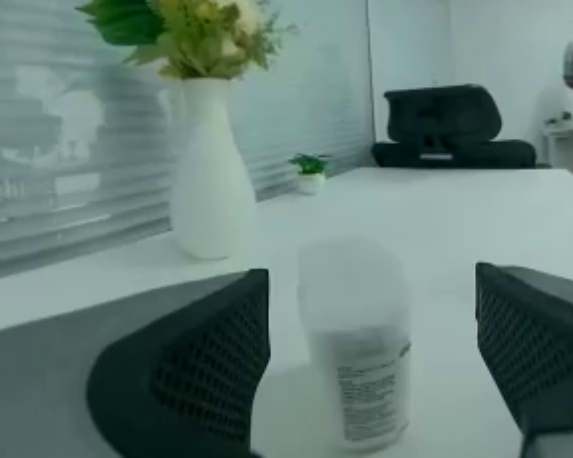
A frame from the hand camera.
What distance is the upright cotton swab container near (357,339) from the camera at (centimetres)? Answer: 11.2 centimetres
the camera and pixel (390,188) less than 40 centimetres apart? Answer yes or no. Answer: No
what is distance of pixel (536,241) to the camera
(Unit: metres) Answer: 0.274 metres
